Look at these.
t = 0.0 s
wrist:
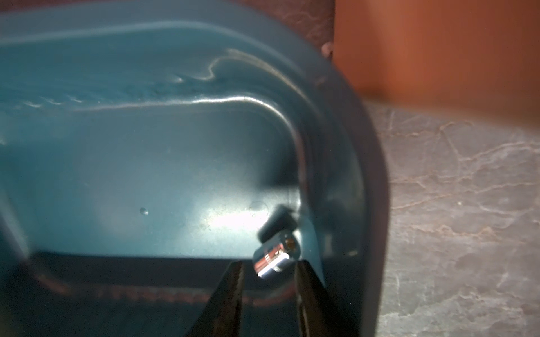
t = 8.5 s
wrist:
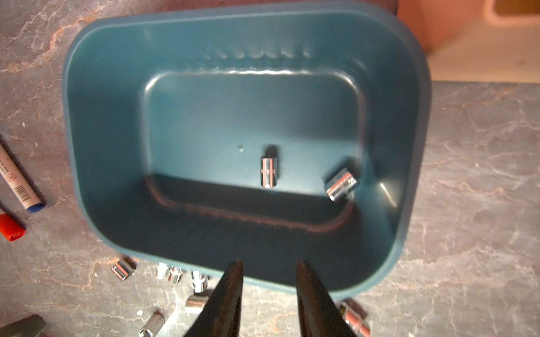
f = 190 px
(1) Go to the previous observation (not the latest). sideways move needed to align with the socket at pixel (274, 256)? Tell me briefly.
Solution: Something like 0.4 cm to the right.
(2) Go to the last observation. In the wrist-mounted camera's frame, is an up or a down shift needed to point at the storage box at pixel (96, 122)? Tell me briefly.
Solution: Up in the wrist-cam view.
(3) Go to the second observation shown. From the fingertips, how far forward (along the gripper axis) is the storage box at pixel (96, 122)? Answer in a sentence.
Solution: I'd say 9.9 cm.
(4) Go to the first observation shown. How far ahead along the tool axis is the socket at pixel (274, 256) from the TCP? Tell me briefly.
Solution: Something like 1.7 cm.
